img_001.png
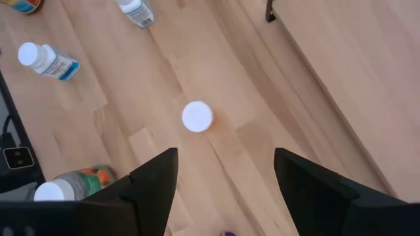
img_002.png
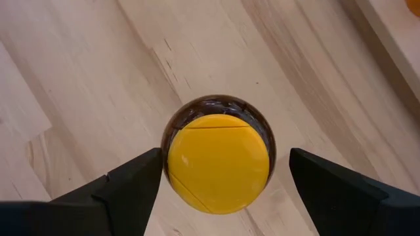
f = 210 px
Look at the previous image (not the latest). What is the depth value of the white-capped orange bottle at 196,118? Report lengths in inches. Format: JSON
{"value_in": 11.9}
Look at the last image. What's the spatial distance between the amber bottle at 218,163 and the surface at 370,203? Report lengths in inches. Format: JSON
{"value_in": 2.1}
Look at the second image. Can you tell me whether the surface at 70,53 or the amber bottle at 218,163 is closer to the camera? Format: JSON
{"value": "amber bottle at 218,163"}
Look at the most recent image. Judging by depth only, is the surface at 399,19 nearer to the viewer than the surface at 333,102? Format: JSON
{"value": true}
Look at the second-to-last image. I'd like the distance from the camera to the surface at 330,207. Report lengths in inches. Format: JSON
{"value_in": 2.6}
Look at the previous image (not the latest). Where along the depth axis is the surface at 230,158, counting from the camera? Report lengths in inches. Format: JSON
{"value_in": 14.0}
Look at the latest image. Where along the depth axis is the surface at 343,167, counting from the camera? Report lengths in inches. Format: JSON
{"value_in": 3.2}
